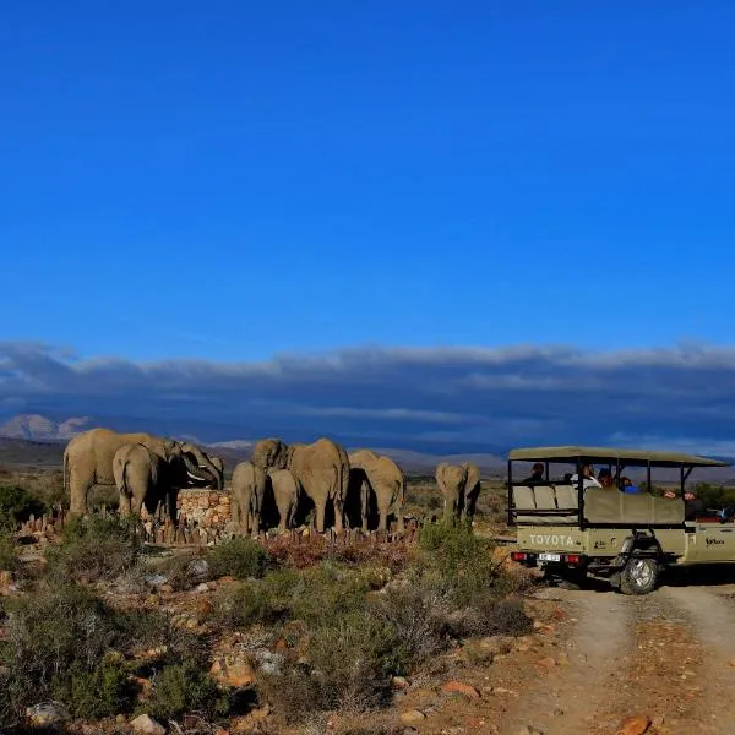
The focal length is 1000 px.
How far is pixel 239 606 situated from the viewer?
563 inches

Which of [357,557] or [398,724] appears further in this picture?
[357,557]

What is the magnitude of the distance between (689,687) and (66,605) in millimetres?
7771

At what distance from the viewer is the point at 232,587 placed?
16.8 m

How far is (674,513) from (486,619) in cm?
618

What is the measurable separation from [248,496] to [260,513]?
30.9 inches

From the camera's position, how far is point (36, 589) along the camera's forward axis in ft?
52.3

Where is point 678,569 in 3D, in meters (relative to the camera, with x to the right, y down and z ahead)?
(6.88, 4.46, 22.23)

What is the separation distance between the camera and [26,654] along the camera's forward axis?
36.6 ft

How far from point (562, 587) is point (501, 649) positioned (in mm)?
6334

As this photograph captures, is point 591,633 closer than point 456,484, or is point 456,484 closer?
point 591,633

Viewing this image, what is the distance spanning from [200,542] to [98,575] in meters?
5.37

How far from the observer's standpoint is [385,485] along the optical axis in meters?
28.6

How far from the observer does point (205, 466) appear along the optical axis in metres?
30.7

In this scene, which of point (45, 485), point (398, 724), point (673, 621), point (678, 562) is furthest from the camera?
point (45, 485)

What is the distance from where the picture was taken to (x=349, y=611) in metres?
13.5

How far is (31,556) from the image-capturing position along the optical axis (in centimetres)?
2092

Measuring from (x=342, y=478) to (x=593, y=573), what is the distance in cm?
950

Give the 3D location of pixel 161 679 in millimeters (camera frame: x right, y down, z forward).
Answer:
(-2207, 3333, 10734)

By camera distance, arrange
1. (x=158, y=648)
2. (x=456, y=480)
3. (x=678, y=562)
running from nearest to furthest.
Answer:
(x=158, y=648) → (x=678, y=562) → (x=456, y=480)

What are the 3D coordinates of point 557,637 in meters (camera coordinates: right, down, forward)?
(2.67, 3.79, 14.09)

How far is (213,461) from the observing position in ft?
103
